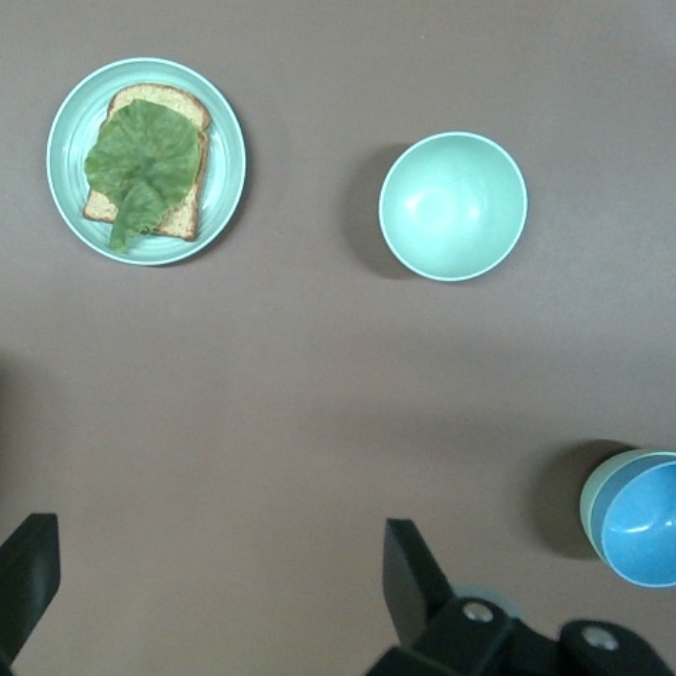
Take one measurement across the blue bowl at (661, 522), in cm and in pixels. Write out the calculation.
Actual span ~ 13.3 cm
Edge pixels: (643, 449), (643, 586)
Span in pixels = 586 - 449 = 137 px
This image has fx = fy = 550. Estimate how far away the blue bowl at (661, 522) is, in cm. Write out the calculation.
Depth = focal length * actual span / span in pixels = 550 * 13.3 / 137 = 53.4 cm
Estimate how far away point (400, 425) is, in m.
0.592
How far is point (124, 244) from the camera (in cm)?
55.4
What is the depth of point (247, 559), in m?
0.621
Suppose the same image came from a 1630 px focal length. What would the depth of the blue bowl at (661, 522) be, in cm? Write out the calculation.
Depth = focal length * actual span / span in pixels = 1630 * 13.3 / 137 = 158.2 cm
